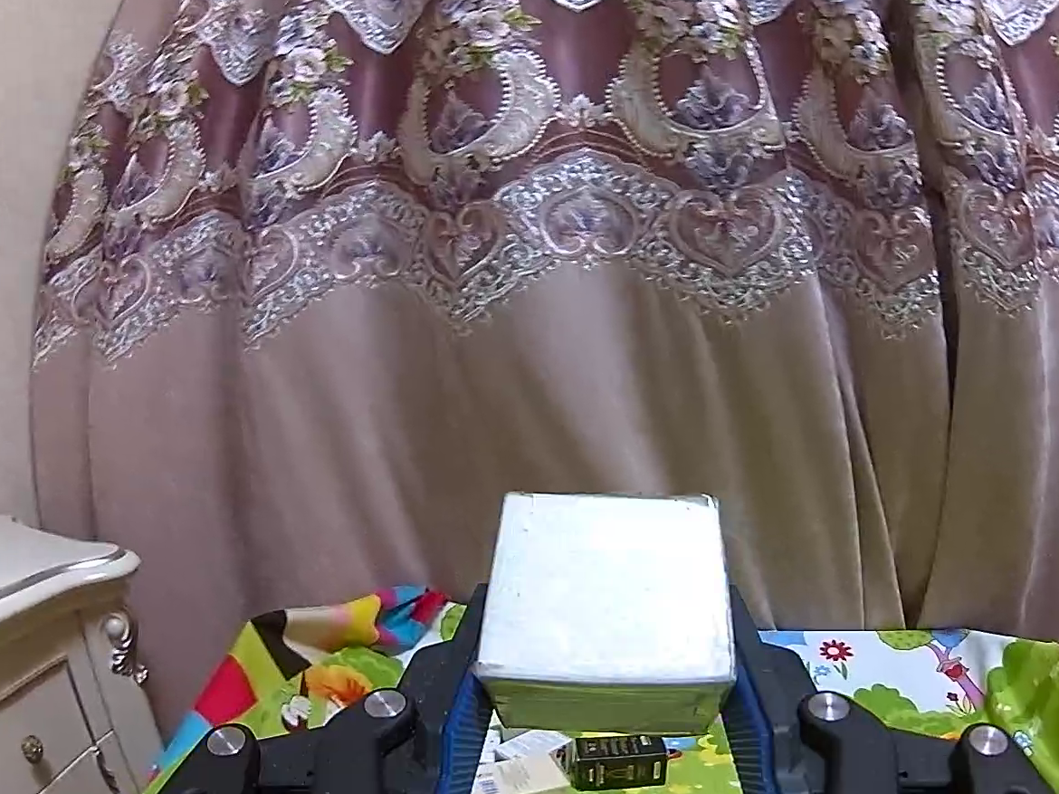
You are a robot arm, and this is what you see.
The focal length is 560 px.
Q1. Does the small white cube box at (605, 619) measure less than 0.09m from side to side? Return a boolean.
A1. true

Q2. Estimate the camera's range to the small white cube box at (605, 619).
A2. about 0.09m

